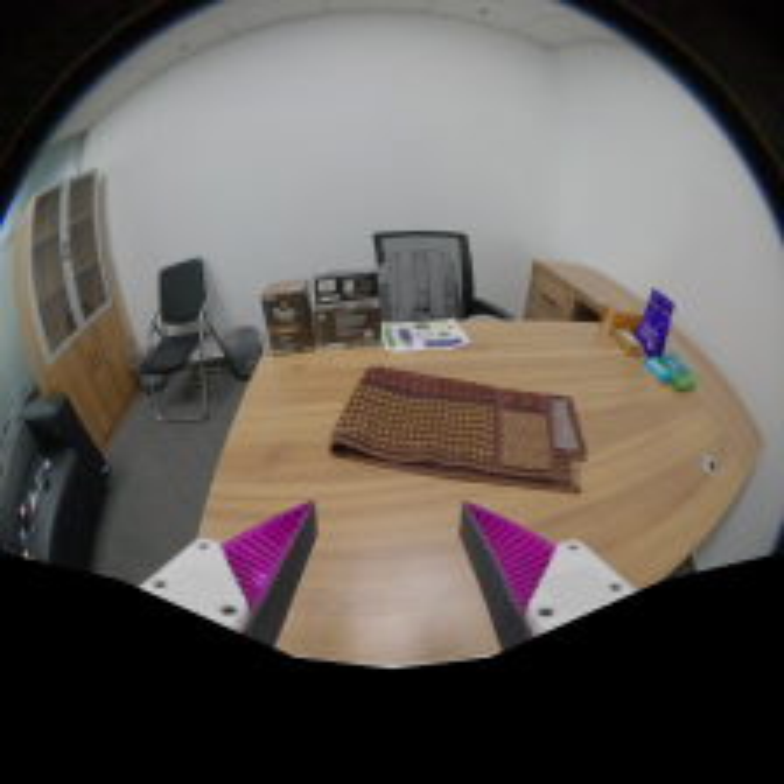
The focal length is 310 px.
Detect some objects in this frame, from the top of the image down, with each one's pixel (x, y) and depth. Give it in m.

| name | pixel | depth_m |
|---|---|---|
| black mesh office chair | [421, 274] | 1.079 |
| wooden drawer cabinet | [551, 295] | 1.294 |
| brown cardboard box | [288, 306] | 0.582 |
| brown cardboard box | [358, 323] | 0.630 |
| black mesh office chair | [180, 327] | 1.641 |
| black trash bin | [243, 348] | 1.688 |
| brown patterned cloth | [418, 421] | 0.465 |

